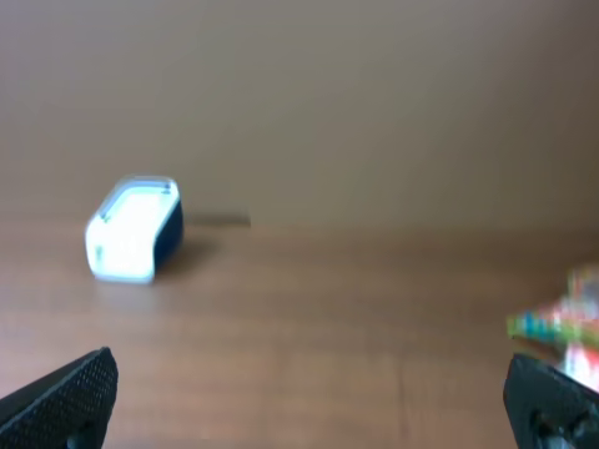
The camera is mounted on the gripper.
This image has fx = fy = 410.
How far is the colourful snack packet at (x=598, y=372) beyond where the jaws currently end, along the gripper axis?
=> 5.9 in
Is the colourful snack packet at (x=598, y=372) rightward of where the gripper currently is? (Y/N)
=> Y
